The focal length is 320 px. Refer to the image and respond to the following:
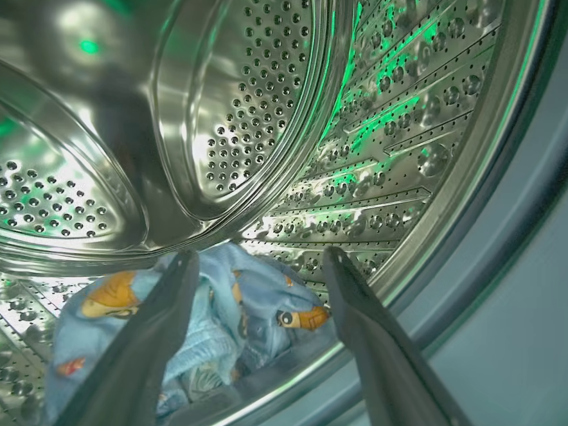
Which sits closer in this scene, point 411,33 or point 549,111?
point 549,111

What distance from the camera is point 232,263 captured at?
0.562 ft

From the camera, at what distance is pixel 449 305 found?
0.467 ft

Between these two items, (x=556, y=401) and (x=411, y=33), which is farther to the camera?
(x=411, y=33)

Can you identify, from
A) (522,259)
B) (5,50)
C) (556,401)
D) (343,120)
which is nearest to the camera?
(556,401)

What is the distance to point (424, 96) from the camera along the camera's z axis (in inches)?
10.64

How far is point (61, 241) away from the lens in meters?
0.377

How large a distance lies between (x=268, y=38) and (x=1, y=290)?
39.2 centimetres

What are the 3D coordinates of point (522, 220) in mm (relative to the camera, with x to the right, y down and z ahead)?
(89, 3, 120)

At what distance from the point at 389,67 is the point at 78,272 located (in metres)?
0.419

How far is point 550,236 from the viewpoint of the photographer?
0.111 m

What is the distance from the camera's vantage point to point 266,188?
417mm

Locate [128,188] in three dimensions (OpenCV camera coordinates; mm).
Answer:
(-183, -28, 362)

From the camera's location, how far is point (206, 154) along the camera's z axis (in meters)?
0.383

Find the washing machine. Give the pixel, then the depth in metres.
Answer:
(270, 74), 0.359 metres

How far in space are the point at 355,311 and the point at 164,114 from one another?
31.4 cm

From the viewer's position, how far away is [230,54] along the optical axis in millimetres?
330

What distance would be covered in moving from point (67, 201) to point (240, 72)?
0.834ft

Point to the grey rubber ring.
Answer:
(542, 168)
